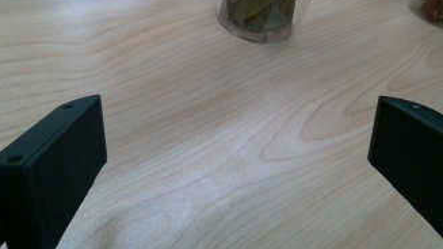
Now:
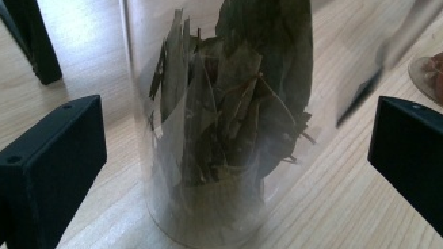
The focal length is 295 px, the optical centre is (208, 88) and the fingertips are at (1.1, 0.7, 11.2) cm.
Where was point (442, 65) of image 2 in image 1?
out of view
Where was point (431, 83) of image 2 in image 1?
[423, 8]
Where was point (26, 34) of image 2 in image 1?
out of view
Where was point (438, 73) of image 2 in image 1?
out of view
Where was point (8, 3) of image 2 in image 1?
out of view
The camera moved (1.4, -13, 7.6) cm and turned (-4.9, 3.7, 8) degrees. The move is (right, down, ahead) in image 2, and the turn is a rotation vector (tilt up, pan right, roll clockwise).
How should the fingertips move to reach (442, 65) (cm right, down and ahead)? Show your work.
In image 1: out of view, so can't triangulate
Depth ≈ 20.8 cm
Right of the camera ≈ 16.7 cm
Down from the camera ≈ -1.6 cm
Offset = (right, down, depth) - fingertips = (16.7, -1.6, 20.8) - (1.1, 0.7, 11.2) = (15.6, -2.3, 9.6) cm
Is that point where the fingertips would close? no
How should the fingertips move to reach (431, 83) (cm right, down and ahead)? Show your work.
In image 1: (423, 8)
Lens distortion: small
Corrected for the turn = (423, 8) rotated by (4.9, -3.7, -8) degrees = (387, -44)
Shift in y = -44 - 83 = -127 px
Pixels from centre = -44 - 88 = -132 px
Depth = (focal length * move down - pixels from centre * move ahead) / shift = (295 * (-13) - (-132) * 7.6) / (-127) = (-3835 - (-1003.2)) / (-127) = -2831.8 / (-127) = 22.3 cm
Right of the camera ≈ 17.0 cm
Down from the camera ≈ -0.4 cm
Offset = (right, down, depth) - fingertips = (17.0, -0.4, 22.3) - (1.1, 0.7, 11.2) = (15.9, -1.1, 11.1) cm
Is that point where the fingertips would close? no
